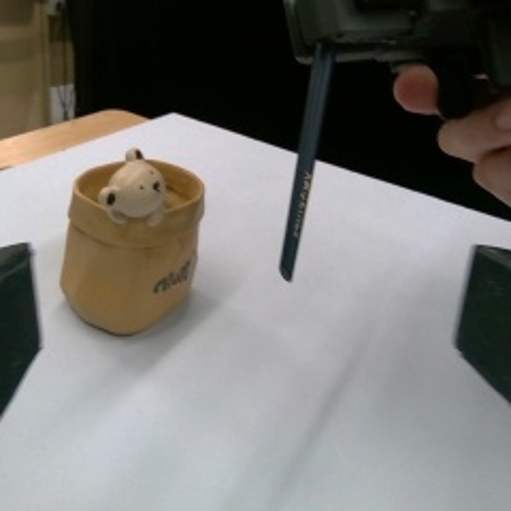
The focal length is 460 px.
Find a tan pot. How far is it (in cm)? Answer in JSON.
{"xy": [135, 250], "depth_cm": 23.8}
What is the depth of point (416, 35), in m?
0.172
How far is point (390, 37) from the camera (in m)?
0.168
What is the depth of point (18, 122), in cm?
194.0
